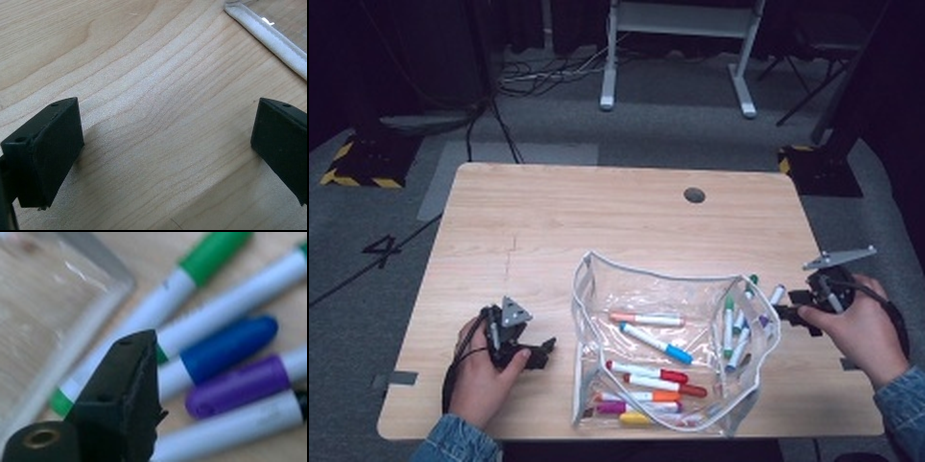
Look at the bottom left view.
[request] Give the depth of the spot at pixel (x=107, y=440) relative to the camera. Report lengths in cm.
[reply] 7.4
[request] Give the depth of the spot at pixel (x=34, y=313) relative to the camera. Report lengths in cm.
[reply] 22.4
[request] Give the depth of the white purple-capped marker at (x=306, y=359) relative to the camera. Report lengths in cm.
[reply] 17.6
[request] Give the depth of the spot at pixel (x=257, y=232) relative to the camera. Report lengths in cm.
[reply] 20.8
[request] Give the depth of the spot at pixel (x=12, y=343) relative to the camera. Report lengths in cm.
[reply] 22.3
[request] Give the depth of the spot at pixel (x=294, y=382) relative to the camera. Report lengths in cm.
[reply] 18.5
